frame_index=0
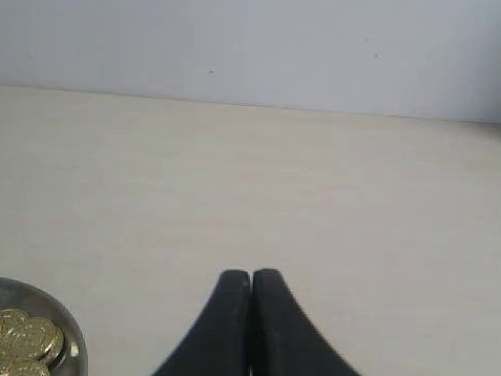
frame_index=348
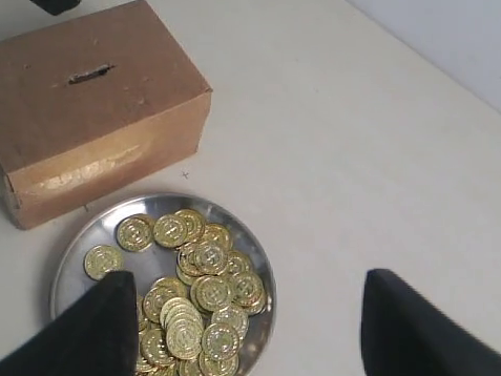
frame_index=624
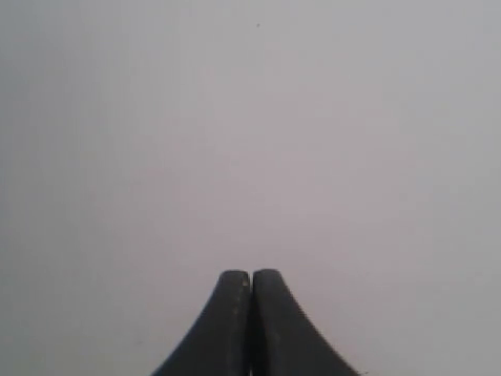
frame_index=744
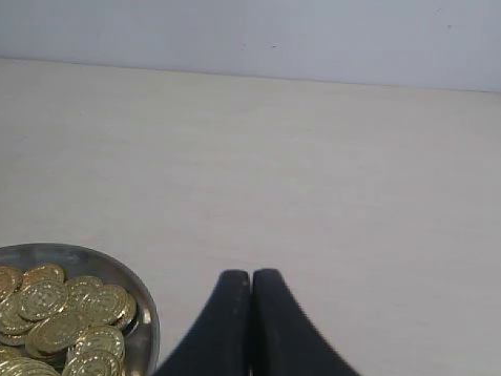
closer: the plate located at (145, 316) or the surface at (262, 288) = the surface at (262, 288)
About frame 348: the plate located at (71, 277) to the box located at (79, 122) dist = 14.2 centimetres
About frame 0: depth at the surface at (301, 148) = 60.2 centimetres
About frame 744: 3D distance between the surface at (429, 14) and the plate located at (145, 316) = 47.9 centimetres
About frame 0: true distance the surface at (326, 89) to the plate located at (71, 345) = 46.1 centimetres
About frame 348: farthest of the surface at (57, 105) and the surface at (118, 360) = the surface at (57, 105)
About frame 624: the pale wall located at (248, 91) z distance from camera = 51.7 centimetres
